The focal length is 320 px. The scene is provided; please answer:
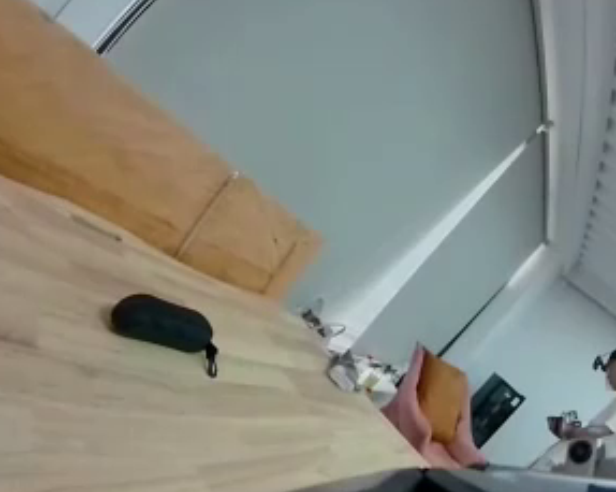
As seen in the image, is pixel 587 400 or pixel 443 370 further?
pixel 587 400

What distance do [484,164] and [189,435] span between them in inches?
77.45

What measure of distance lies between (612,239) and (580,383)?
5.412ft

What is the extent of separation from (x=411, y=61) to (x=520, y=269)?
108.32 inches

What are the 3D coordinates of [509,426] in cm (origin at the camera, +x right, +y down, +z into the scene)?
(200.1, 185.5, 252.4)

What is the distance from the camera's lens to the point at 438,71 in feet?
4.143

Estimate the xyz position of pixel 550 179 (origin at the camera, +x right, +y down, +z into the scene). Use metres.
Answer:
(1.955, -0.657, 2.216)

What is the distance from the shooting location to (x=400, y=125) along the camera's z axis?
4.353 feet

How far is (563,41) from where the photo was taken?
1344 mm

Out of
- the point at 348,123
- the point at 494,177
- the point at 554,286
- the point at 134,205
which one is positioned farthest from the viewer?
the point at 554,286

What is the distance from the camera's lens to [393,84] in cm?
120.2

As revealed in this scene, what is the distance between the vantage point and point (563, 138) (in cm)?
187.5

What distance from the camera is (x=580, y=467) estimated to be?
126mm

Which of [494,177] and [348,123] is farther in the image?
[494,177]

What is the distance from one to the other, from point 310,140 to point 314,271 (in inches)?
23.32

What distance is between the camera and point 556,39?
136.8 cm

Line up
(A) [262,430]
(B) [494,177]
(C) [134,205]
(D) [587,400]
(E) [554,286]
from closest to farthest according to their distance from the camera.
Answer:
1. (A) [262,430]
2. (C) [134,205]
3. (B) [494,177]
4. (D) [587,400]
5. (E) [554,286]

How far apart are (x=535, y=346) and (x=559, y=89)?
2669mm

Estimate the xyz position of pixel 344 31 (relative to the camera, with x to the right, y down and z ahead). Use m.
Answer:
(0.077, -0.698, 0.998)

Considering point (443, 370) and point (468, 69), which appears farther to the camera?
point (443, 370)

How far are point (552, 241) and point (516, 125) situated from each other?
1924 millimetres

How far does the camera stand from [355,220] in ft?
4.841

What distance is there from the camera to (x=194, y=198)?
829mm
